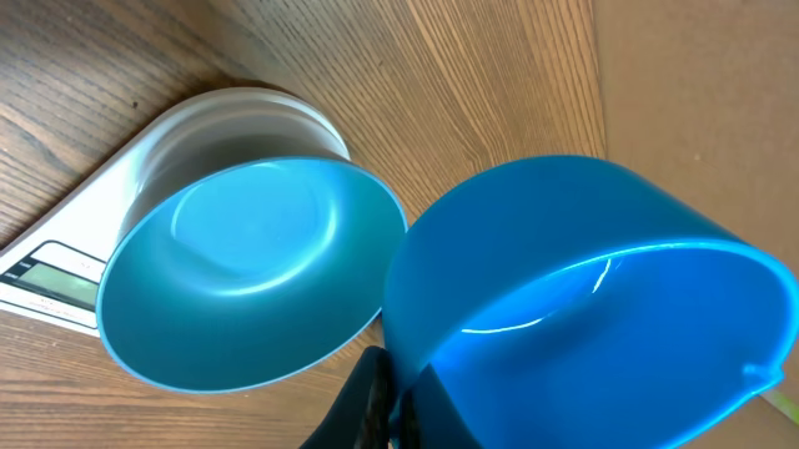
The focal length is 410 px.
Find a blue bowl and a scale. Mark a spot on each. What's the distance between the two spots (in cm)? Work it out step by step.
Blue bowl: at (240, 293), depth ~ 28.7 cm
Scale: at (217, 131), depth ~ 21.6 cm
Difference across the image ~ 10.0 cm
Depth difference = 28.7 - 21.6 = 7.1 cm
Total distance = sqrt(difference across the image**2 + depth difference**2) = sqrt(10.0**2 + 7.1**2) = 12.3 cm
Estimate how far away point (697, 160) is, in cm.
41.8
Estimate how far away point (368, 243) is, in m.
0.283
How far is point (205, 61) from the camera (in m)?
0.234
